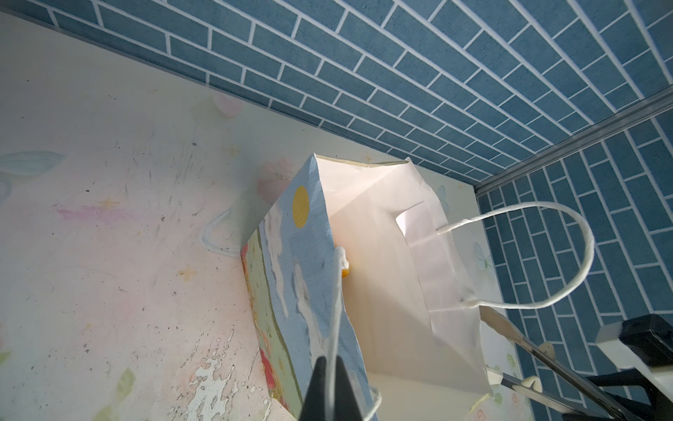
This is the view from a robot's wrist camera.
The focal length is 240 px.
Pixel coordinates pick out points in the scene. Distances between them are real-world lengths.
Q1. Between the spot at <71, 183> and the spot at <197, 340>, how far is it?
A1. ~25.6cm.

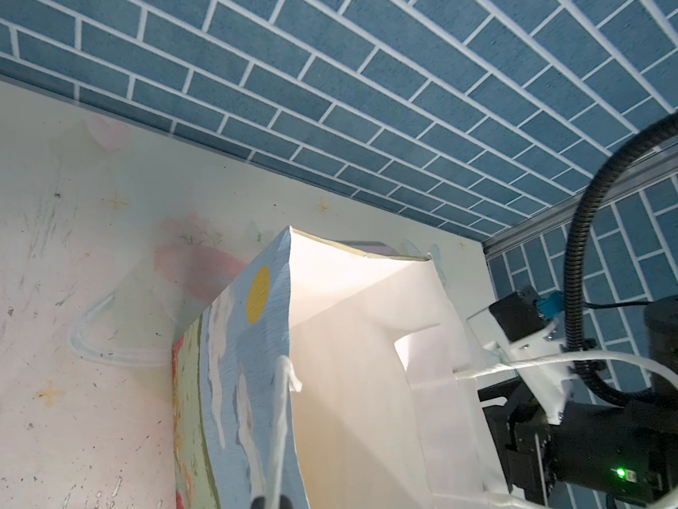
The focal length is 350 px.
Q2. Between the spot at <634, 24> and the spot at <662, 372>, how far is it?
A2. ~44.8cm.

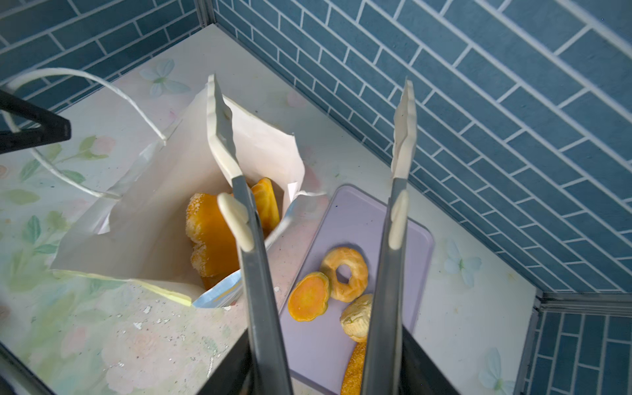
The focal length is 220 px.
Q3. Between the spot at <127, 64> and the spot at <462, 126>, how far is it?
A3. ~79.5cm.

